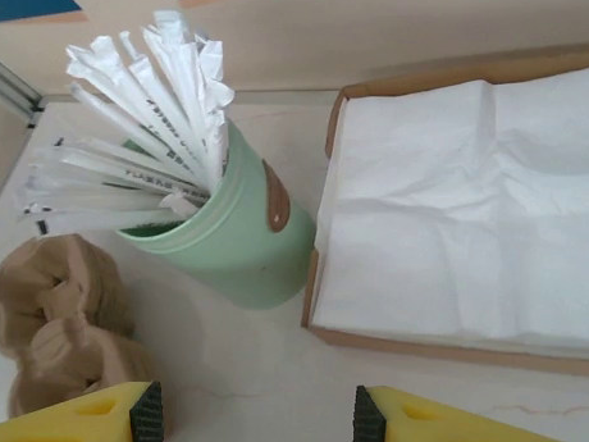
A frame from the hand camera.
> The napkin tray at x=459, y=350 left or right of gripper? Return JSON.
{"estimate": "right"}
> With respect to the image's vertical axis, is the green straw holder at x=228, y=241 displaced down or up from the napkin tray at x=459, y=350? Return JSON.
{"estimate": "up"}
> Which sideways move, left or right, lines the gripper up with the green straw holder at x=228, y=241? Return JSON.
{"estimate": "left"}
